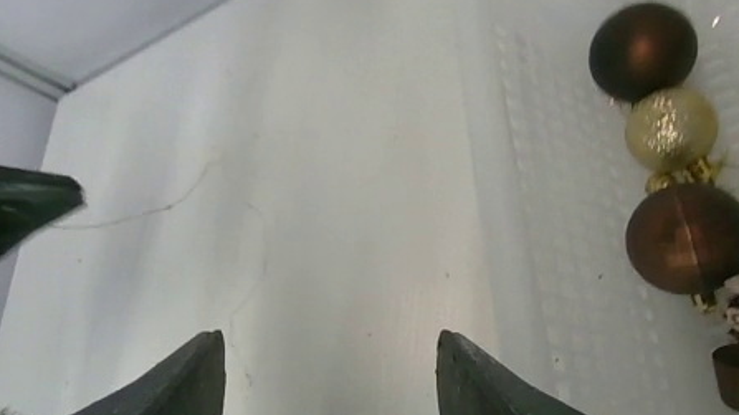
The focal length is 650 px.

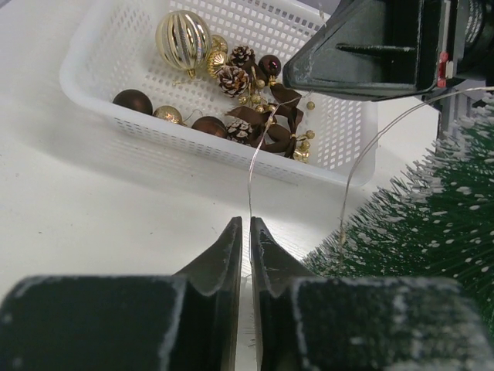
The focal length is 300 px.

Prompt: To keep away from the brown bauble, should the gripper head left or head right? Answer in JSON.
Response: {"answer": "right"}

